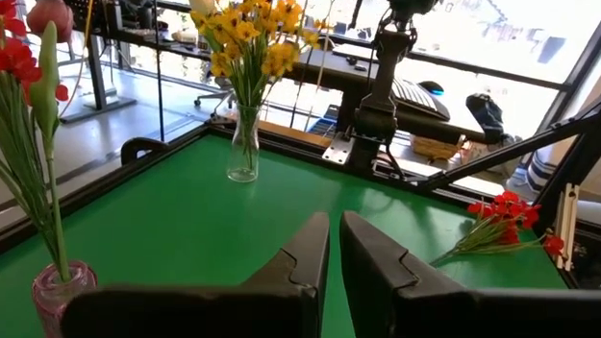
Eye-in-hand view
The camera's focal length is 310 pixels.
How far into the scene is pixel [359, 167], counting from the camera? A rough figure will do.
Maybe 0.67 m.
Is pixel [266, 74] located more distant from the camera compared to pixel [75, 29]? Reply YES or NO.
NO
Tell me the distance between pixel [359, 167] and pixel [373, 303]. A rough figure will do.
I'd say 0.62 m.
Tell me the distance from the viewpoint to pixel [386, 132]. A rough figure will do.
The camera is 0.61 m from pixel [386, 132].
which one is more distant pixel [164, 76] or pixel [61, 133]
Pixel [164, 76] is the more distant one.
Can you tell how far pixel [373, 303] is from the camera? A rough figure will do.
It's about 0.06 m away.
